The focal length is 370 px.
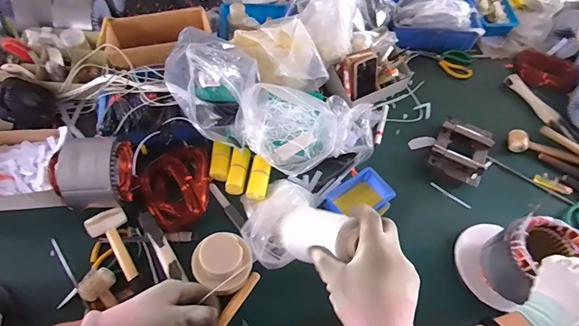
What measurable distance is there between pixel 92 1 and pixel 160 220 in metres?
0.658

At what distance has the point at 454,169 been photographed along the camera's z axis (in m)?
0.989

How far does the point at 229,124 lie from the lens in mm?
903

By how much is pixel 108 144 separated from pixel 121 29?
40.4 cm

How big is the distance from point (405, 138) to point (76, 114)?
3.010 ft

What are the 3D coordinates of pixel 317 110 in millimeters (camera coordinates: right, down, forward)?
(71, -130, 927)

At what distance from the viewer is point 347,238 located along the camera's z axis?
16.05 inches

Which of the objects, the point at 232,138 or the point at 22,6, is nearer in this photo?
the point at 232,138

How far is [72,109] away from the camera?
1.030 m

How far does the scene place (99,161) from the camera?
0.775 m

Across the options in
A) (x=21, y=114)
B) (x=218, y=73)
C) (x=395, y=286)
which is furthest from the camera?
(x=21, y=114)

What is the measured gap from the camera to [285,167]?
843 millimetres

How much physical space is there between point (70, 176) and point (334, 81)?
2.263 ft

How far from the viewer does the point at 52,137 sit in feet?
2.956

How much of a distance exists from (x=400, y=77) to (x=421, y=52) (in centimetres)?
22.6

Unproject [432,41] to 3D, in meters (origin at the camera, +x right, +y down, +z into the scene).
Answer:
(0.474, -0.402, 1.230)

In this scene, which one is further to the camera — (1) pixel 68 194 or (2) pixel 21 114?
(2) pixel 21 114

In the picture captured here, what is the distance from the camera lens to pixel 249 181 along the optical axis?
2.959 feet

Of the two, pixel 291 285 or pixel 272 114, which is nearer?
pixel 291 285

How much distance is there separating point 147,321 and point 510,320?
0.604 metres

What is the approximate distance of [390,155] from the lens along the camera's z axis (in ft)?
3.292

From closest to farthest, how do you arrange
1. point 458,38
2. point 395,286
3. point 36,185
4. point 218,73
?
point 395,286, point 218,73, point 36,185, point 458,38

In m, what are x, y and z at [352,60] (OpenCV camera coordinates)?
(0.167, -0.272, 0.981)
